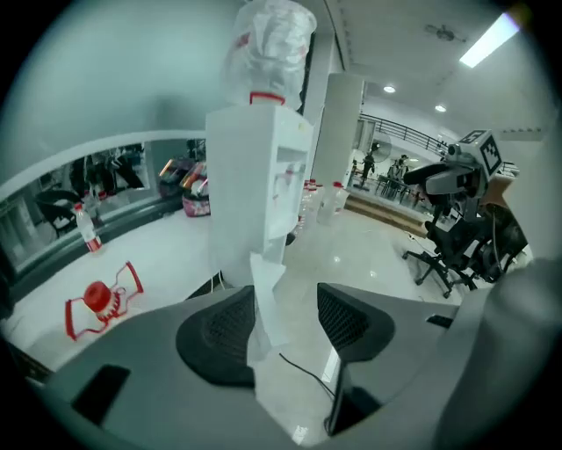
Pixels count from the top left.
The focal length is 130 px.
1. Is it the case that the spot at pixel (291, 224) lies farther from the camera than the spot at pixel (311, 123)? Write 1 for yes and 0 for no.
0
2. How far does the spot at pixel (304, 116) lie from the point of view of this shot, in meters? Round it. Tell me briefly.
1.4 m, roughly.
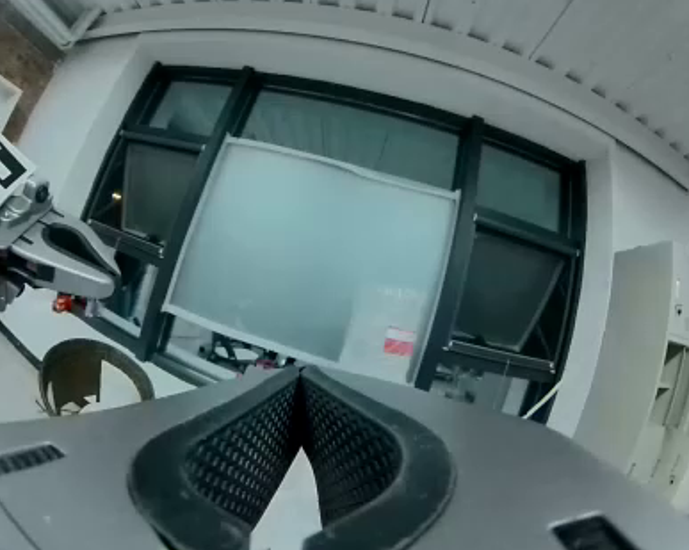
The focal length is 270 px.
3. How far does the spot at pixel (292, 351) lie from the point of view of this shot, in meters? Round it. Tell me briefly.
1.6 m, roughly.
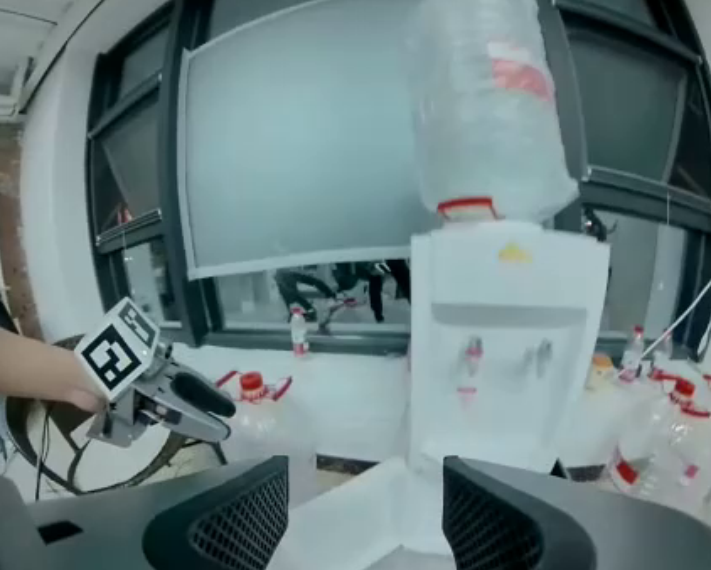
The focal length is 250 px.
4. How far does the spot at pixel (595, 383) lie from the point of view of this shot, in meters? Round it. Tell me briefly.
0.6 m, roughly.
